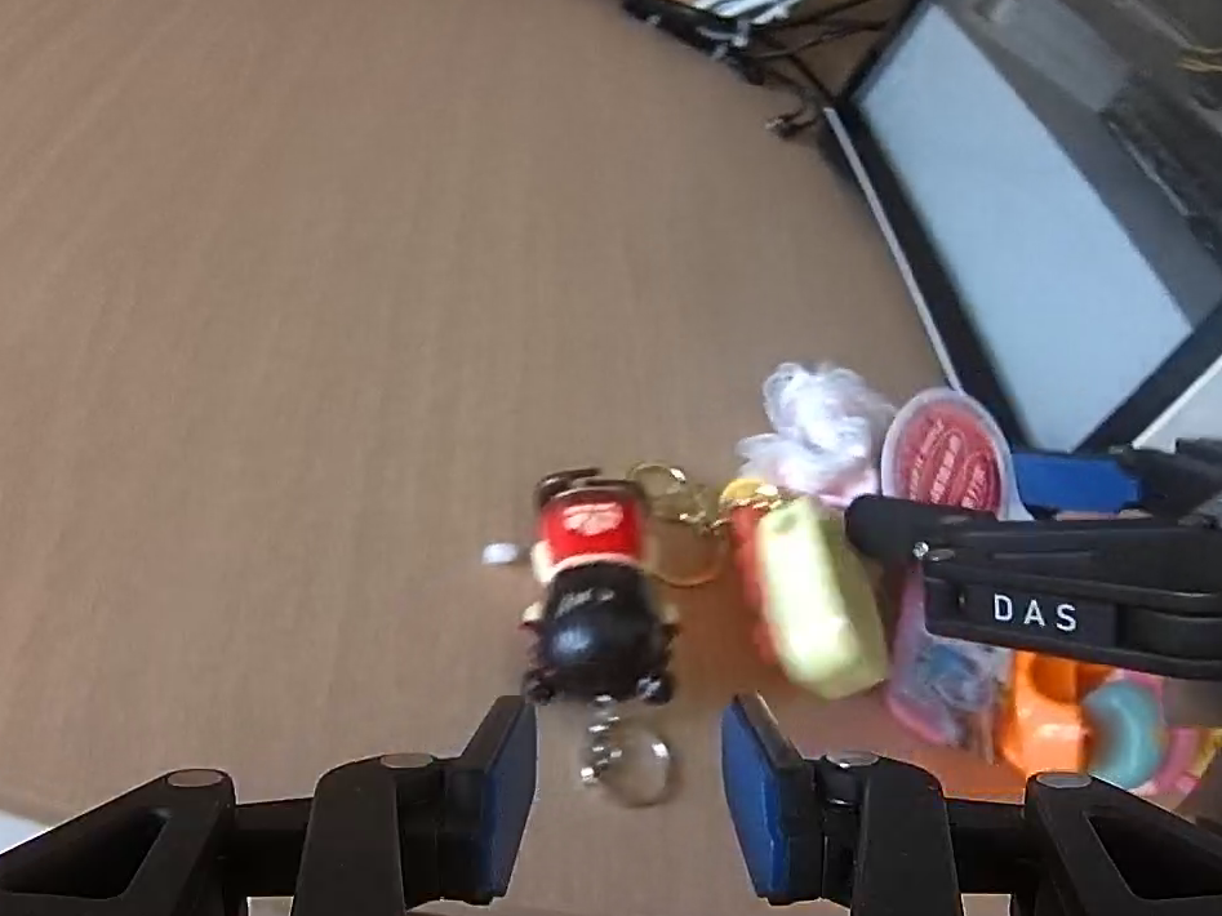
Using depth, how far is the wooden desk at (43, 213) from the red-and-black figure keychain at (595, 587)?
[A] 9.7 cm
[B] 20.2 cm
[B]
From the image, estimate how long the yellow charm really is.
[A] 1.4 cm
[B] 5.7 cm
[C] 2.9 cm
[B]
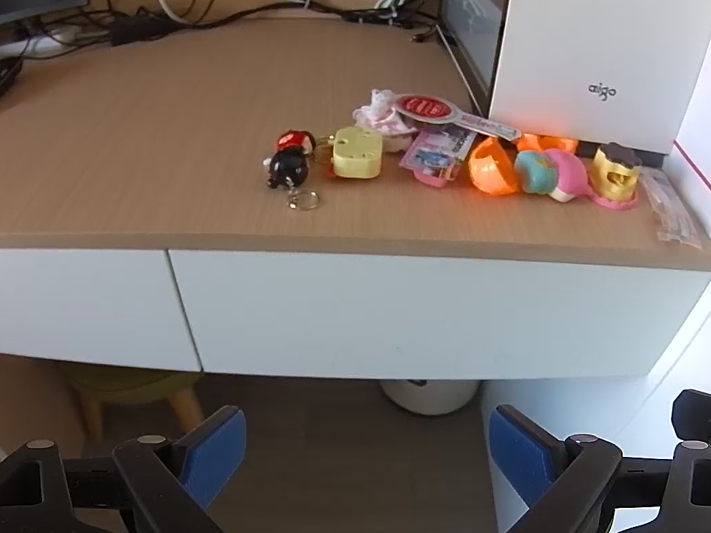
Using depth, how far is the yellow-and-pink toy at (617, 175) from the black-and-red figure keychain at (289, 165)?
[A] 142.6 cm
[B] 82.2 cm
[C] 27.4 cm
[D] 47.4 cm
[C]
